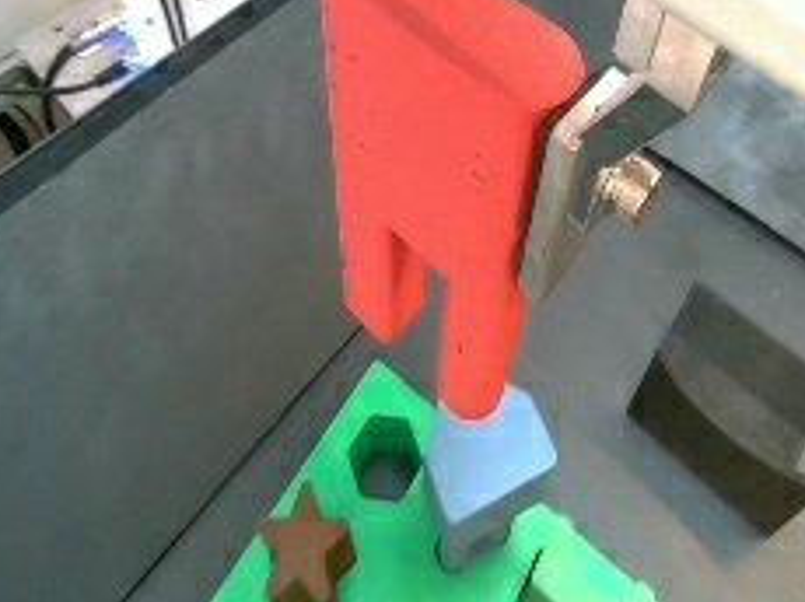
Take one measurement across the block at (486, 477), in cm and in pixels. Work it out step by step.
Physical span ≈ 6.6 cm
Endpoints: (427, 488), (554, 465)
Span in the image = √((554 - 427)² + (488 - 465)²) = 129 px
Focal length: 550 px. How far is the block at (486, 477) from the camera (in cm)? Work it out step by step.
Distance = focal length × physical span / span in the image = 550 × 6.6 / 129 = 28.1 cm
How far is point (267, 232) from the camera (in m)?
0.447
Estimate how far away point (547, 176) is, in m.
0.118
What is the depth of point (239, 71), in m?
0.432
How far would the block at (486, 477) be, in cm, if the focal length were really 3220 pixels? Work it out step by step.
Distance = focal length × physical span / span in the image = 3220 × 6.6 / 129 = 164.7 cm
